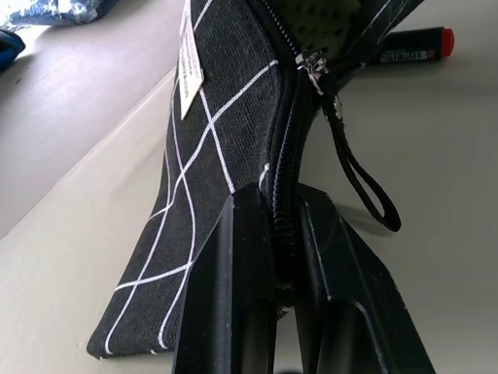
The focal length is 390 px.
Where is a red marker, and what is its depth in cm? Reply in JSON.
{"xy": [424, 44], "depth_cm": 20.1}
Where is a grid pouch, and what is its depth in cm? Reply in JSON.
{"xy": [263, 76], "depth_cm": 10.2}
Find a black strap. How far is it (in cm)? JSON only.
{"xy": [349, 163], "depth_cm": 17.5}
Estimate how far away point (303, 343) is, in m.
0.07
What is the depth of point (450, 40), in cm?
19.8
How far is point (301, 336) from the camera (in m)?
0.07
